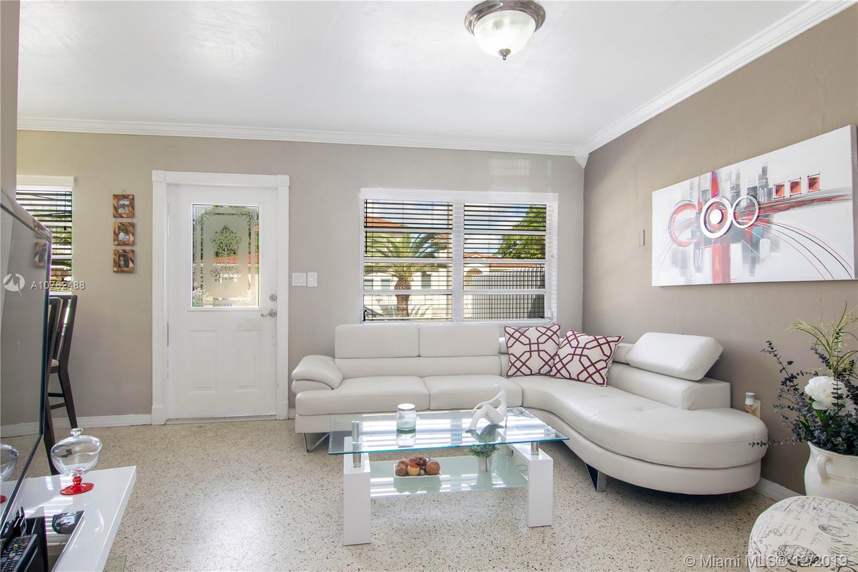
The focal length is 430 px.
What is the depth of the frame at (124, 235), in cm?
359.1
